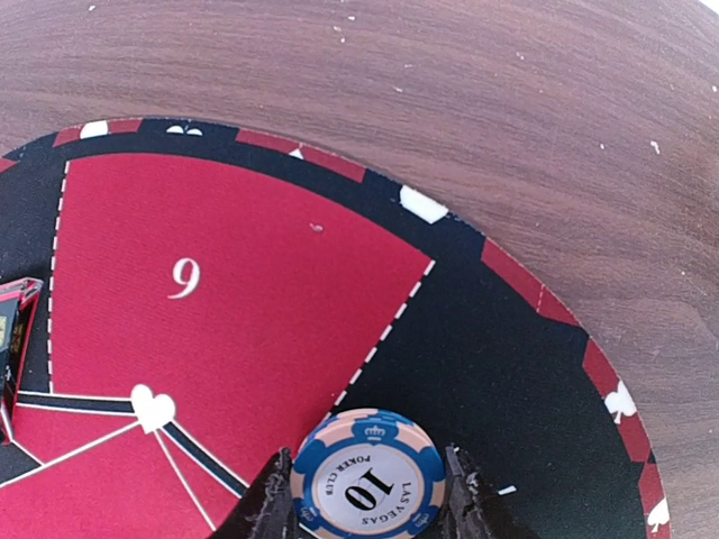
The spot at column 199, row 442 lies at roughly 3.9 inches from the camera.
The spot at column 352, row 468 lies at roughly 3.3 inches from the camera.
The spot at column 485, row 276 lies at roughly 4.3 inches from the camera.
The spot at column 330, row 14 lies at roughly 5.1 inches from the camera.
